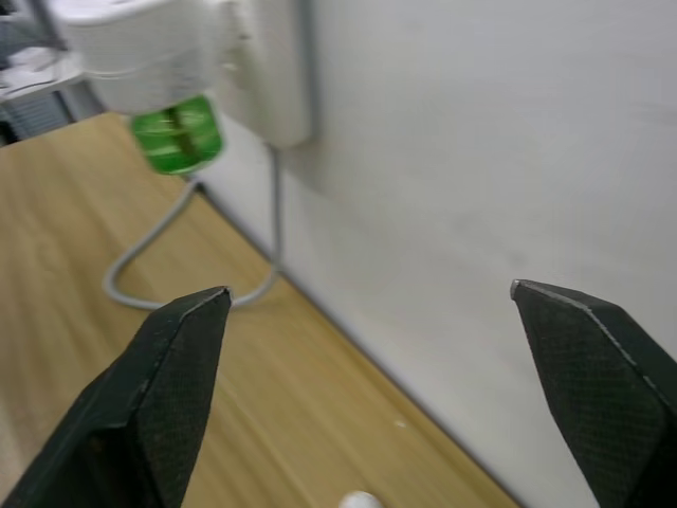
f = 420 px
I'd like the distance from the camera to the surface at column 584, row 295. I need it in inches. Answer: 3.4in
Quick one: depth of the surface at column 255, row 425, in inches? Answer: 12.6in
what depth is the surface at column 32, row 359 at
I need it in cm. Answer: 36.3cm
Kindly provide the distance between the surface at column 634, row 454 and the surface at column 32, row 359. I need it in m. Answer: 0.445m
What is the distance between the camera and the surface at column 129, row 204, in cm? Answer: 50.2cm
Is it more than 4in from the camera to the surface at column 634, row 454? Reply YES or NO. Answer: NO
